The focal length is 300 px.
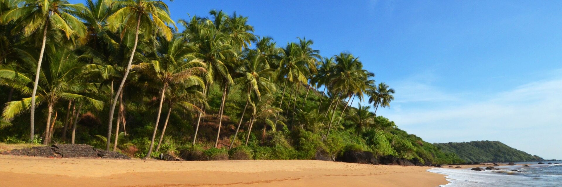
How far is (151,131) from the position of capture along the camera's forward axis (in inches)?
754

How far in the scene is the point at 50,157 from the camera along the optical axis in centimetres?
1097

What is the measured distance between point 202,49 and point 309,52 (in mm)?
12536

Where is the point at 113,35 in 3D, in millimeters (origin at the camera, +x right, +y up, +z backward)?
(-9211, 3204, -16703)

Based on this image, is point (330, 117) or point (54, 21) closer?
point (54, 21)

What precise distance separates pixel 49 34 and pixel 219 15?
16.3m

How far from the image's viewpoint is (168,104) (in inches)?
671

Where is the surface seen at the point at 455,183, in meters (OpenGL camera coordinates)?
(7.40, -3.82, -12.88)

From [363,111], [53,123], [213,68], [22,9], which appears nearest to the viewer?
[22,9]

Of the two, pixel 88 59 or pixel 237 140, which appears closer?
pixel 88 59

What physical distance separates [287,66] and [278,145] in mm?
7450

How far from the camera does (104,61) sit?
16516 mm

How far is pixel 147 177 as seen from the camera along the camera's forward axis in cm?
782

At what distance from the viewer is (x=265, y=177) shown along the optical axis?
9.84 m

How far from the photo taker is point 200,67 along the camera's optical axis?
1509cm

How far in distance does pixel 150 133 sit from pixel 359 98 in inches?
1016

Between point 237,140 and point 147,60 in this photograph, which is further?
point 237,140

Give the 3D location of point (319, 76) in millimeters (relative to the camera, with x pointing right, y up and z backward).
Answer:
(3822, 1716, -30000)

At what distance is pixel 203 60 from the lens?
19.1 metres

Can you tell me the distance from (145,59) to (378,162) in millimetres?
21163

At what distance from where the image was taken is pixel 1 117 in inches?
518

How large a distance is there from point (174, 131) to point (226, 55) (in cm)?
626

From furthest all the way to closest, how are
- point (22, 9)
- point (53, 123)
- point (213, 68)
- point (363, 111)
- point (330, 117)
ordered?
point (363, 111), point (330, 117), point (213, 68), point (53, 123), point (22, 9)
